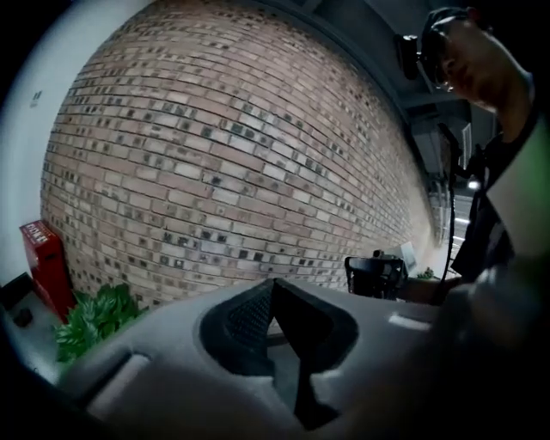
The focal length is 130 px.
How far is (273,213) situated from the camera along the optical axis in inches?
25.04

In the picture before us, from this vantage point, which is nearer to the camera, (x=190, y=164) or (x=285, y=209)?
(x=190, y=164)

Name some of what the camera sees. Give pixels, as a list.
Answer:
- fire extinguisher box (43, 267)

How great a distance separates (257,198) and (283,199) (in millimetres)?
132

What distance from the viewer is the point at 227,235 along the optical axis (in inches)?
22.60

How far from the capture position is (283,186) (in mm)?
630

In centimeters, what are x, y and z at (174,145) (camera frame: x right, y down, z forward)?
(-41.5, -29.8, 42.1)

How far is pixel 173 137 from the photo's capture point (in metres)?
0.411

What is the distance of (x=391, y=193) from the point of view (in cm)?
106.1

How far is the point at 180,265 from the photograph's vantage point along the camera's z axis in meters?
0.513

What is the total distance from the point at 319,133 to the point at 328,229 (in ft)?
1.924

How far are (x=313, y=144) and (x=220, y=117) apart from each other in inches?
19.22

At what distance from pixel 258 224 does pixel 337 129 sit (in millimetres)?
767

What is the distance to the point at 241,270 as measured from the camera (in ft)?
2.060

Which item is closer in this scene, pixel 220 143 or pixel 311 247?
pixel 220 143

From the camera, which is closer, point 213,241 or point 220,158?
point 220,158

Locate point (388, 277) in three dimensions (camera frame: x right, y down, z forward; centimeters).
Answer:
(24.4, 13.0, 21.1)

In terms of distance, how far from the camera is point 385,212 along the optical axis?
41.58 inches
